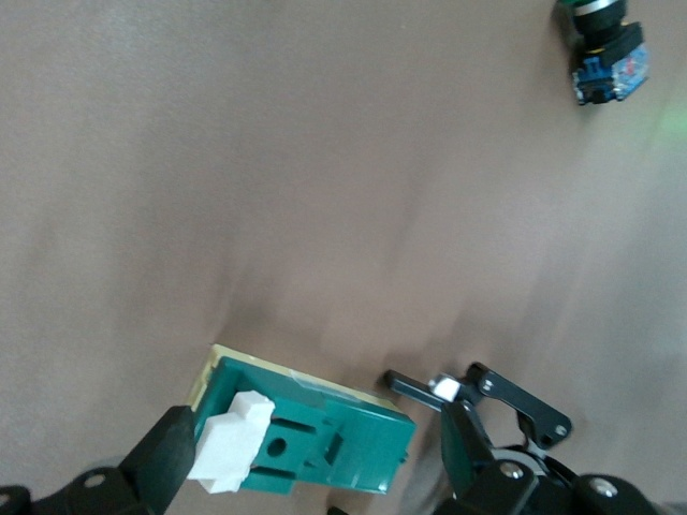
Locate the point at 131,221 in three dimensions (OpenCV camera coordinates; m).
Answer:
(-0.092, -0.016, 0.177)

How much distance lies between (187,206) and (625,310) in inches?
14.66

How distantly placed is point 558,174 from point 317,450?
0.805 feet

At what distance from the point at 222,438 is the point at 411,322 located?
0.14 m

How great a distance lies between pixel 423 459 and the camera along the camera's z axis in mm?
281

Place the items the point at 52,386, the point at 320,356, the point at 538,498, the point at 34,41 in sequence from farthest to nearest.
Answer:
1. the point at 320,356
2. the point at 52,386
3. the point at 34,41
4. the point at 538,498

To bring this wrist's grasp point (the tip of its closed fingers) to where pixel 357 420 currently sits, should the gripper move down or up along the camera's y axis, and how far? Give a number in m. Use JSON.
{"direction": "down", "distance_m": 0.022}

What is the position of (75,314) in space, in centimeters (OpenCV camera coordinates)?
(-11.4, 2.3, 17.3)

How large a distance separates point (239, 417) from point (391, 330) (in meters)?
0.11

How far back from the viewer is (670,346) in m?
0.41

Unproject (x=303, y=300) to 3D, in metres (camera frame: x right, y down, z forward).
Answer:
(-0.023, 0.022, 0.220)

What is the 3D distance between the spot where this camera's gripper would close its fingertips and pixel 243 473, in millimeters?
39

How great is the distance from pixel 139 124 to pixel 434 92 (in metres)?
0.16

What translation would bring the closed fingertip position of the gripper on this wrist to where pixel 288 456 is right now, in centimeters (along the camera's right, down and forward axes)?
(-1.4, 2.5, 1.3)

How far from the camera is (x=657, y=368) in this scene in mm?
409

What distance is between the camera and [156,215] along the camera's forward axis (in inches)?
7.12

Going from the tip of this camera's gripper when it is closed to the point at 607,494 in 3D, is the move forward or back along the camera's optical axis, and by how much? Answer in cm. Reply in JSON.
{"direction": "back", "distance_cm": 7.2}

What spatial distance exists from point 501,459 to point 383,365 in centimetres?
14.3

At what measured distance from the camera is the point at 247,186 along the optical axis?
0.646ft

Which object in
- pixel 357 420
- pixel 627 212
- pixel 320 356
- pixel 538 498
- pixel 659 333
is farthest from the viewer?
pixel 659 333

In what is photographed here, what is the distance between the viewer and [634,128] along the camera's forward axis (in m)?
0.33

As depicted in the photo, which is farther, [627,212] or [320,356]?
[627,212]

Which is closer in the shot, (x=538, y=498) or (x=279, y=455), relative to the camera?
(x=538, y=498)

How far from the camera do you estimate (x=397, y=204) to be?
23.7 centimetres

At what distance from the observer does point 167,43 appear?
172 millimetres

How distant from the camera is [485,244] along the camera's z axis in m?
0.27

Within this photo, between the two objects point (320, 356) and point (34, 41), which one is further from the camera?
point (320, 356)
